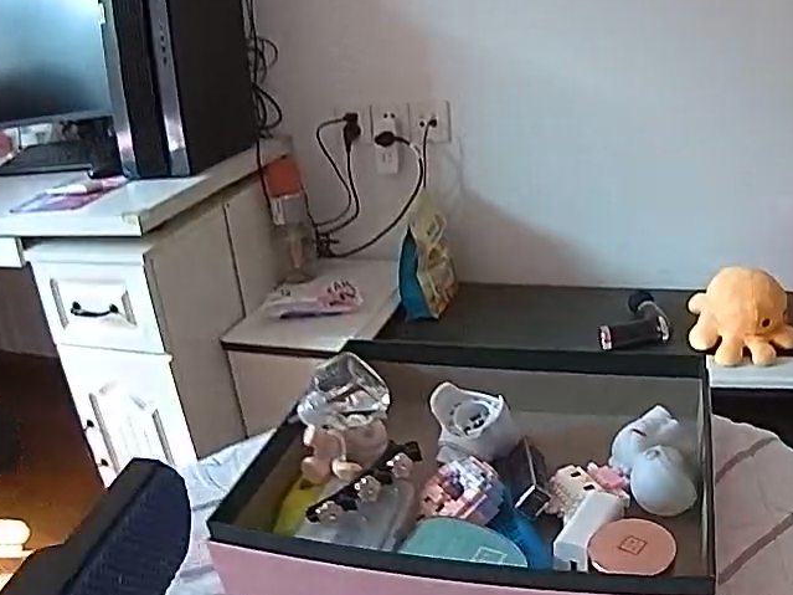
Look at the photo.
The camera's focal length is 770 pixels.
**Question:** Measuring x from the photo's centre, increasing to the left, is the yellow plush octopus's horizontal error negative or positive?
(A) positive
(B) negative
**Answer:** B

**Question:** At a constant speed, which of the yellow plush octopus or the round pink compact would the camera reach sooner if heading straight for it?
(A) the round pink compact
(B) the yellow plush octopus
**Answer:** A

**Question:** If a background remover erased everything farther away than the nearer of the yellow plush octopus and the round pink compact, would the yellow plush octopus survive?
(A) yes
(B) no
**Answer:** B

**Question:** Could the gripper sweep through the whole left half of the photo and hit the round pink compact?
(A) no
(B) yes
**Answer:** A

**Question:** After a pan to centre the yellow plush octopus that goes twice as far as needed, on which side of centre does the yellow plush octopus end up, right or left?
(A) right
(B) left
**Answer:** B

